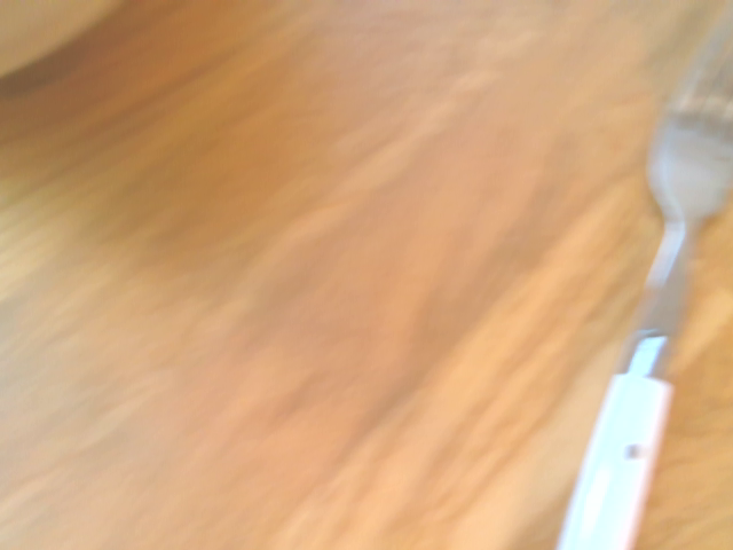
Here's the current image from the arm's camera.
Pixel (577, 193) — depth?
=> About 20.6 cm
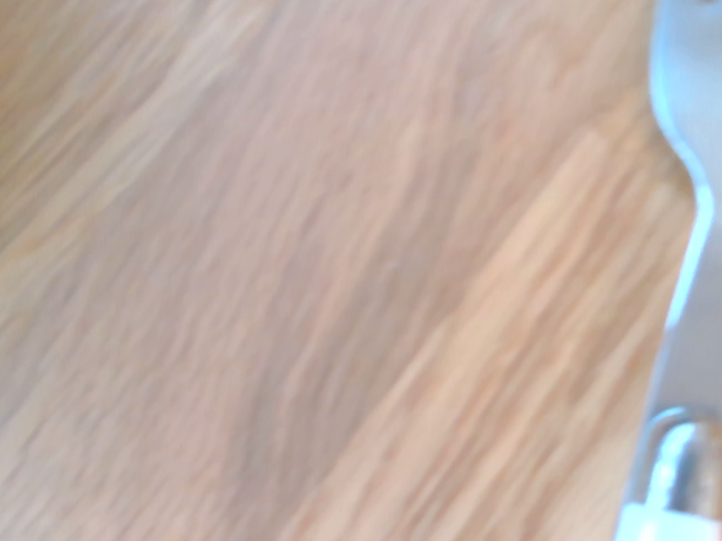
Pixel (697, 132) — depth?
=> About 15.3 cm
